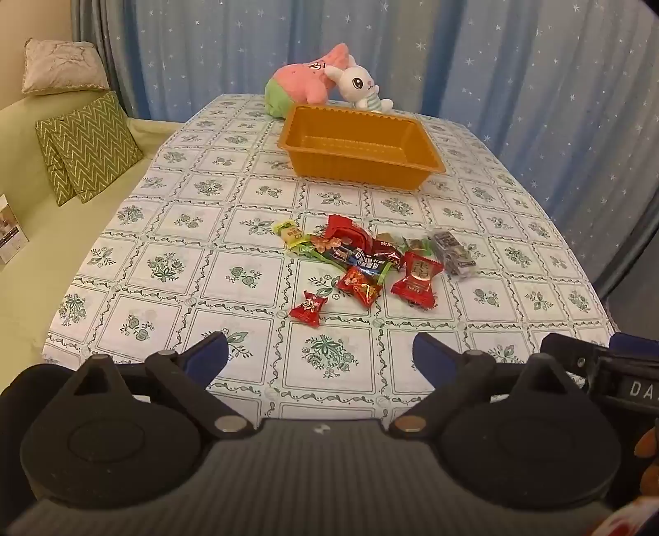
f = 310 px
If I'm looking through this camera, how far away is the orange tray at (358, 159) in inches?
About 17.6 inches.

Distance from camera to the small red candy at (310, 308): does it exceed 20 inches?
no

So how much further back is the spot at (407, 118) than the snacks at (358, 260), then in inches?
Around 9.1 inches, I think.

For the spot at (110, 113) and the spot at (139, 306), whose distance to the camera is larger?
The spot at (110, 113) is more distant.

